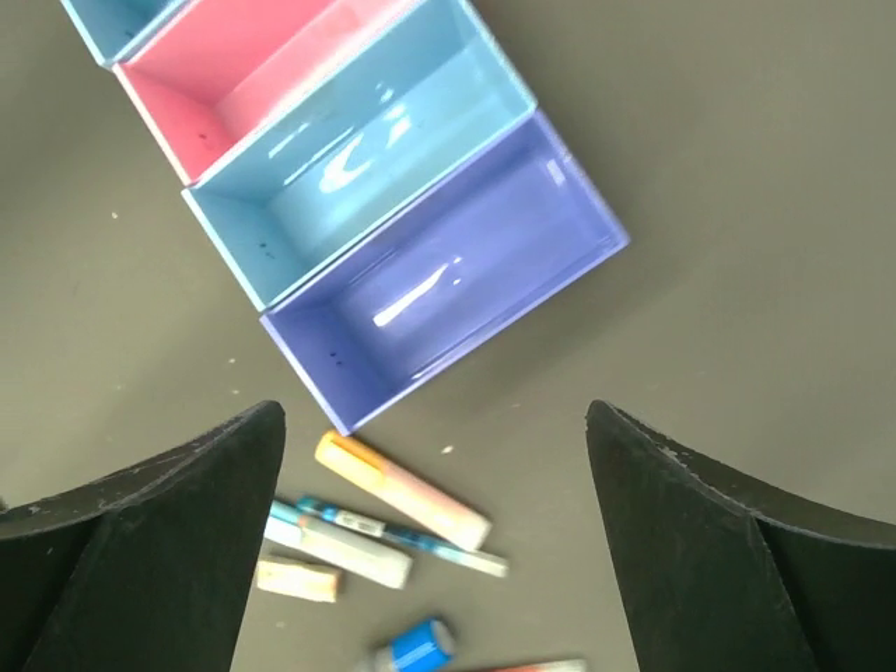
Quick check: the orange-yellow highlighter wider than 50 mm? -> no
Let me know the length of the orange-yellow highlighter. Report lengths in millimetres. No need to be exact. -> 117
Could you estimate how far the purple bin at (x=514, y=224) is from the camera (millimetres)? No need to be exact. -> 319
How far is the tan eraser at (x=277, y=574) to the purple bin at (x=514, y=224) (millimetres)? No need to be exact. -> 276
